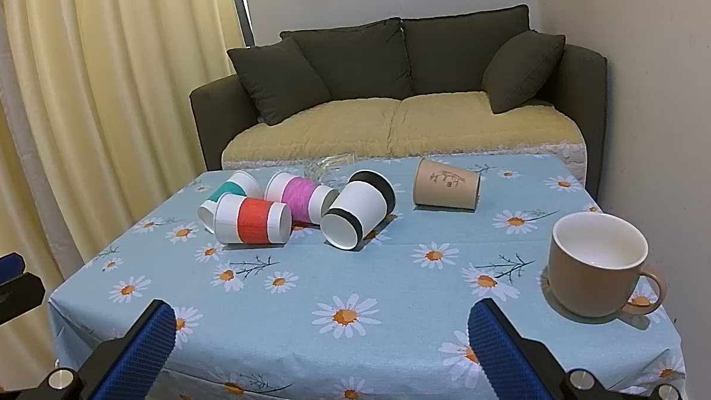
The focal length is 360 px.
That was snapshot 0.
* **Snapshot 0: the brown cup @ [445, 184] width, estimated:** 6.1 cm
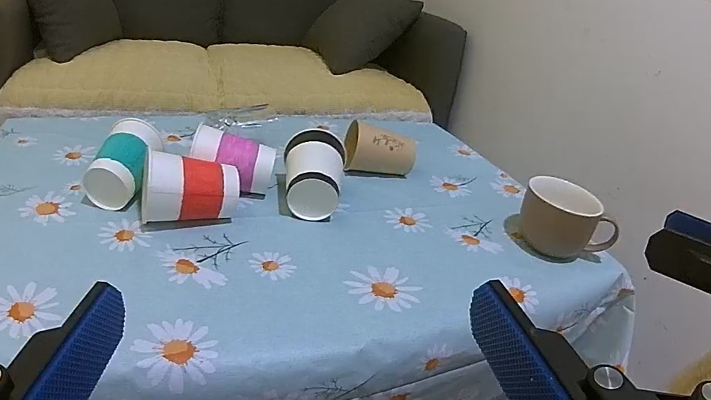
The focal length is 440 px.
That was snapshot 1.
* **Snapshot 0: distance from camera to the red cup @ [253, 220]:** 46.5 cm
